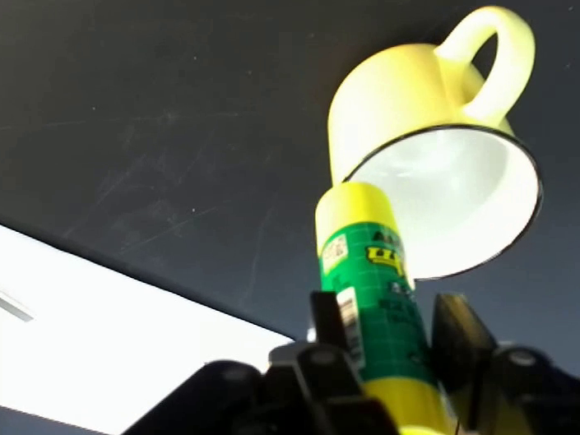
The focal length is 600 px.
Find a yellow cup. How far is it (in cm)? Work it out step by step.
Position in the image: (460, 210)
Endpoints: (429, 45), (440, 275)
Size in pixels = sqrt((440 - 429)**2 + (275 - 45)**2) = 230 px
True size ~ 11.6 cm
Depth = focal length * true size / size in pixels = 600 * 11.6 / 230 = 30.3 cm
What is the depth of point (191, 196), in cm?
38.3
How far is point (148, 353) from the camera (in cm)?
49.9
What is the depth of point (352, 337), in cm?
16.1
